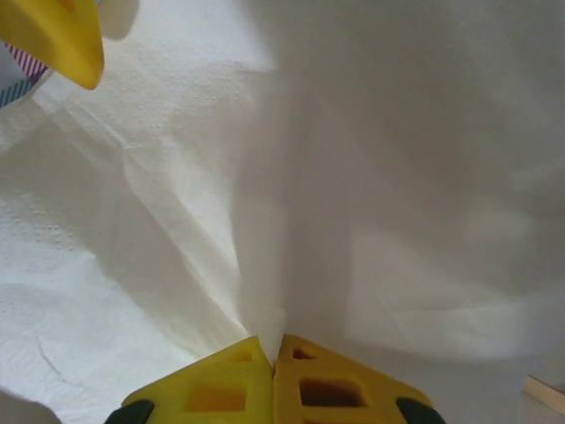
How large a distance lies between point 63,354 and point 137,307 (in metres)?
0.02

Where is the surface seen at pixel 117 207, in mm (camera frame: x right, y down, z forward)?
(-33, -1, 76)

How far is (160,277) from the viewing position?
3.08 inches

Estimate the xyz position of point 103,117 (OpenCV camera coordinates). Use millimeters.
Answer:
(-36, -19, 76)

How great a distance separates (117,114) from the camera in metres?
0.08

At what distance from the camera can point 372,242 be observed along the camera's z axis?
0.280 ft

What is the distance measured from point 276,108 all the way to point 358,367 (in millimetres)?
52

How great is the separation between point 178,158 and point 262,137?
0.057 ft

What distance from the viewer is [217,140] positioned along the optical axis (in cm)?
7.5

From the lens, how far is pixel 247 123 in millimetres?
74

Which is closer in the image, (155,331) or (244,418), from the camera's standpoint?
(244,418)

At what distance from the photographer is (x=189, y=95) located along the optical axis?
0.245ft

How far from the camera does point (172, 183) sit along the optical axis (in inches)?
3.01

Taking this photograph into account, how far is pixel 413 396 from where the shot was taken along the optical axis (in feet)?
0.21

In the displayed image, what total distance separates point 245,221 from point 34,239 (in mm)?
40

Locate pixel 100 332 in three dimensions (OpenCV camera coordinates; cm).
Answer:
(-3.7, 2.4, 7.7)

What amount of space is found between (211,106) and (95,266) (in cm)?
3.9

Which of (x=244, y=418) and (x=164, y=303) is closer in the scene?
(x=244, y=418)

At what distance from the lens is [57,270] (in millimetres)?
74
